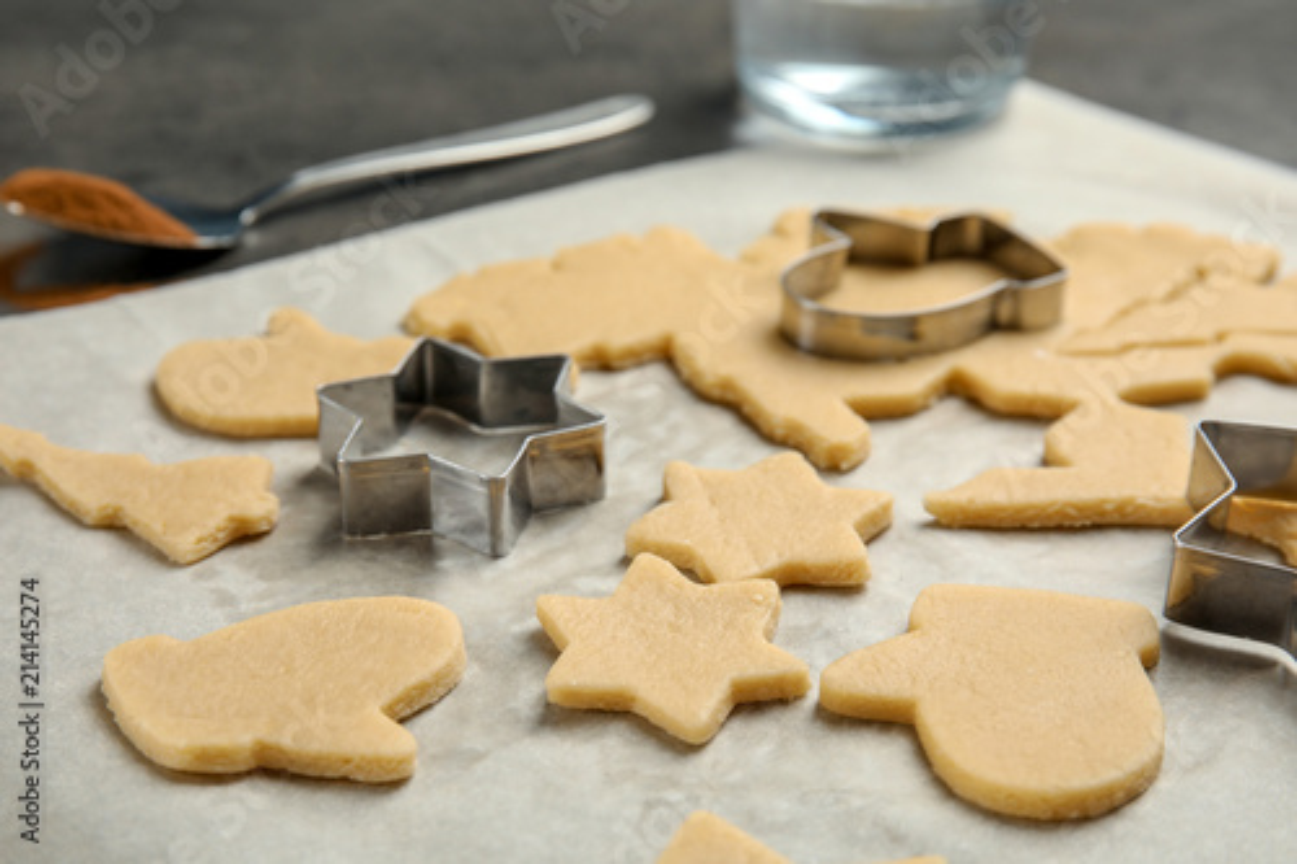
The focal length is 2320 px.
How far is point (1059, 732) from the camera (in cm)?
38.1
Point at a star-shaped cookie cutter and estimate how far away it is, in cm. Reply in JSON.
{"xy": [483, 419], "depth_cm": 47.0}
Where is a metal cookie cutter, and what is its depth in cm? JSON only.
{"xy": [914, 250], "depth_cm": 53.2}
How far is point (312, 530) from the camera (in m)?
0.44
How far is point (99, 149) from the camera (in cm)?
61.7
